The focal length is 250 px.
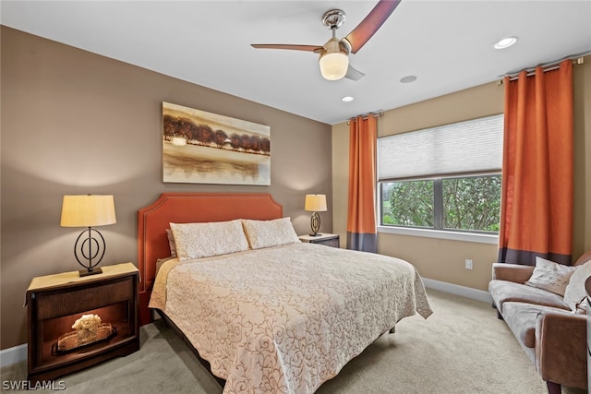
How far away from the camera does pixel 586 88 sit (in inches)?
103

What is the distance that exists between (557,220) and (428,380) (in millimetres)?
2288

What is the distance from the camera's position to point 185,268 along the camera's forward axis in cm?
221

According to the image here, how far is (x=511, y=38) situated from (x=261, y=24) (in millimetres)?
2271

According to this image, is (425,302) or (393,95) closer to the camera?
(425,302)

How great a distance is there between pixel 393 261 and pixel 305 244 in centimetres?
123

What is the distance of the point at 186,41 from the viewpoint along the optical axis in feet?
7.59

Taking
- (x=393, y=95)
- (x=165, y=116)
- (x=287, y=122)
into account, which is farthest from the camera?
(x=287, y=122)

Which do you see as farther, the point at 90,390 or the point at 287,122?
the point at 287,122

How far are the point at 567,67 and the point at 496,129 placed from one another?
81cm

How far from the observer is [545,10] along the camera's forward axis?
196 centimetres

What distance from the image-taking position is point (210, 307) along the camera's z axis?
163 centimetres

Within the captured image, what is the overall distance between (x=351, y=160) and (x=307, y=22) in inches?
110

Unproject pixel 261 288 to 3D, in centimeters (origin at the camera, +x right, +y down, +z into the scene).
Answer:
(-23, 61, 169)

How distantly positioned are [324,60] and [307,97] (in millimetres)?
2008

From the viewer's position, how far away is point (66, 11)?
6.38 feet

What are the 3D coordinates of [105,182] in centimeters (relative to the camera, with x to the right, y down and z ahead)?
(-190, -15, 252)

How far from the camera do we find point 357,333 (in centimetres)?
178

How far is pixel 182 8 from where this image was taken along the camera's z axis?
192 cm

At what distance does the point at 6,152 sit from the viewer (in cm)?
208

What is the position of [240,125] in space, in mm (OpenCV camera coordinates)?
(-775, -1016, 3543)

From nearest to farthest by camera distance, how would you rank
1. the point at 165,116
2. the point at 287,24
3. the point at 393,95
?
the point at 287,24, the point at 165,116, the point at 393,95

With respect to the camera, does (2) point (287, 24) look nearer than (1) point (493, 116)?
Yes
